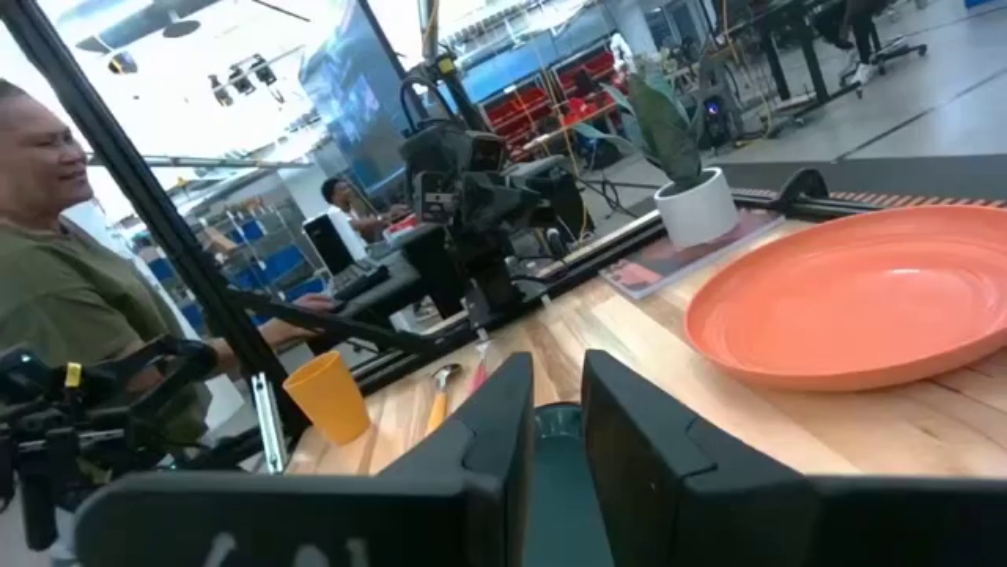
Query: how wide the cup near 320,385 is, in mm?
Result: around 66mm
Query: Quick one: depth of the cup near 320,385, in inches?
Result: around 23.4in
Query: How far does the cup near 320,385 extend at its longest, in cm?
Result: around 11.0cm
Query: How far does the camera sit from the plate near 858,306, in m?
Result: around 0.417m
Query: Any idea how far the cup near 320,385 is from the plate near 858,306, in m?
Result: around 0.547m
